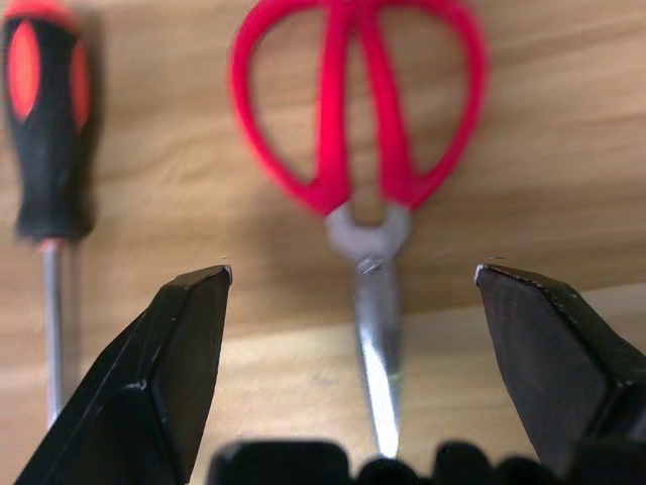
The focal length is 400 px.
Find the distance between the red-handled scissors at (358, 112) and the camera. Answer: I'd say 14.3 centimeters.
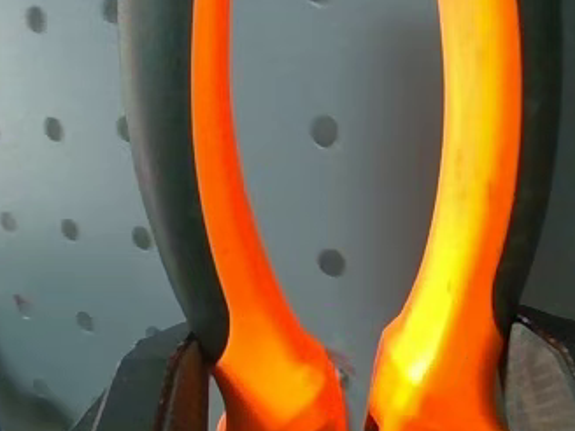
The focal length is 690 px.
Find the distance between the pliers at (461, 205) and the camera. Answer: I'd say 8.5 centimeters.
